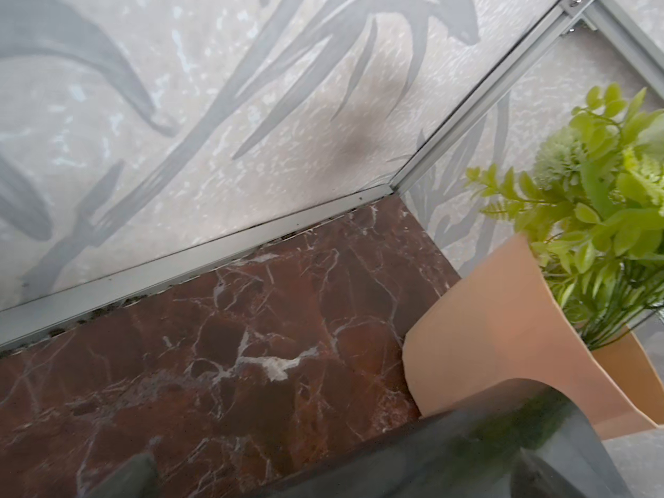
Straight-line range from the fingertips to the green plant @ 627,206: 0.248 m.
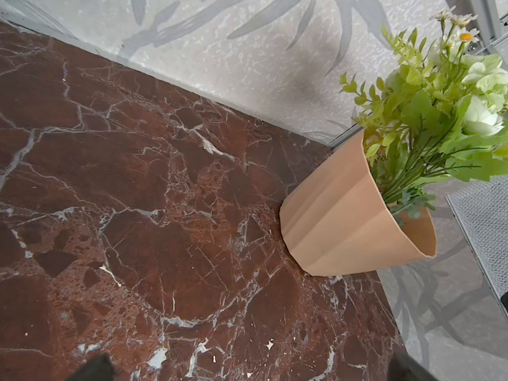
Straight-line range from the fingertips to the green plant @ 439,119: 0.331 m.
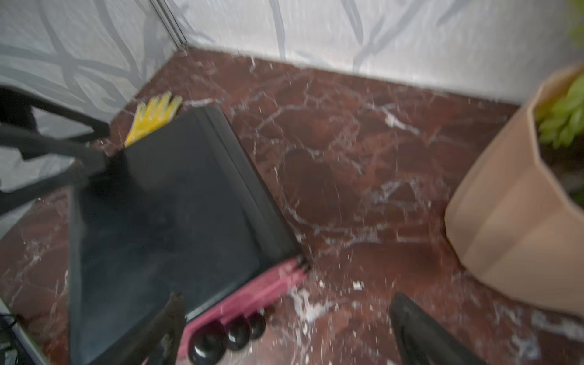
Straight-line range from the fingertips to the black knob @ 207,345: 0.105 m.
